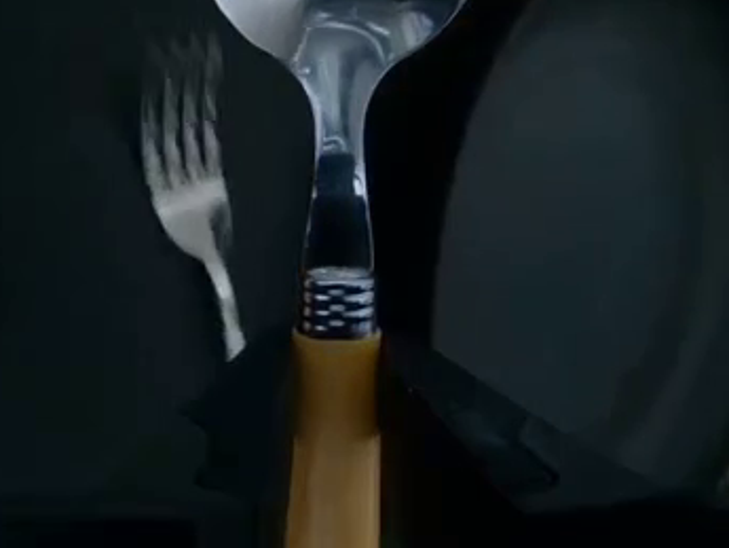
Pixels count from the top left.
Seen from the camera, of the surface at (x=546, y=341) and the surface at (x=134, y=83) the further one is the surface at (x=546, y=341).
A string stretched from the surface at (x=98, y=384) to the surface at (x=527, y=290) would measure 18.9 centimetres.
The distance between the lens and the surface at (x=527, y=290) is 30.6 centimetres.
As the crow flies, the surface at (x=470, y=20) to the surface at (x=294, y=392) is 19.4 centimetres.
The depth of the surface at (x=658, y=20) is 30.4 centimetres.
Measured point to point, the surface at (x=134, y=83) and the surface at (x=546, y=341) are 21.8 centimetres apart.
